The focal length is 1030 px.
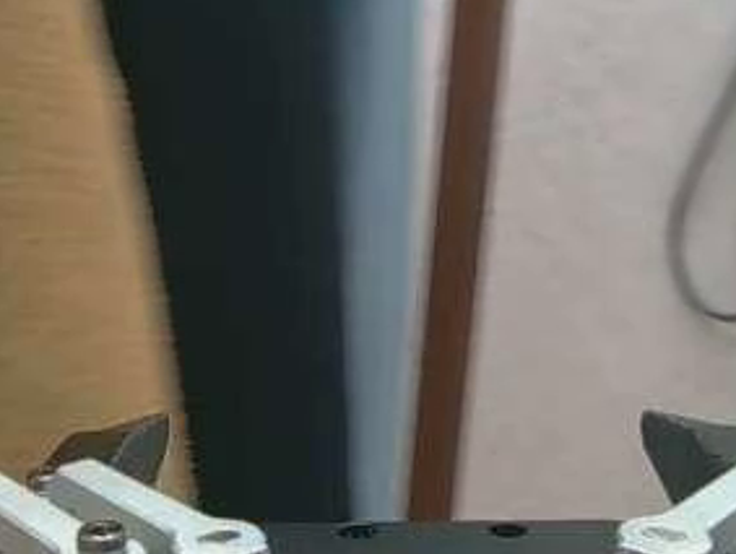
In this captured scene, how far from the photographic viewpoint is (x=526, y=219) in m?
1.648

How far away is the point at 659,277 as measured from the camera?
158.0 cm

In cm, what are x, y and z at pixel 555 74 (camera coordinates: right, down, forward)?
(29.3, -31.7, 158.5)

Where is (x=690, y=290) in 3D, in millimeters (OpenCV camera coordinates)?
(490, 18, 1565)

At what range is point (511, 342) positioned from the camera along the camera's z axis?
1.699m

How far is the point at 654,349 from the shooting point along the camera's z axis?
1607 mm

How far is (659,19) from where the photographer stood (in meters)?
1.504

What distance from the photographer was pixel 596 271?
1619mm

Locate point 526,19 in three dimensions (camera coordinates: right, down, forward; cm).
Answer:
(24.9, -40.3, 158.0)

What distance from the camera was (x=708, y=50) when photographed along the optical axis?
4.866 ft

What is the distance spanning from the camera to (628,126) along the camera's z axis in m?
1.554

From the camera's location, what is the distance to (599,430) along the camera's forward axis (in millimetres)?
1669
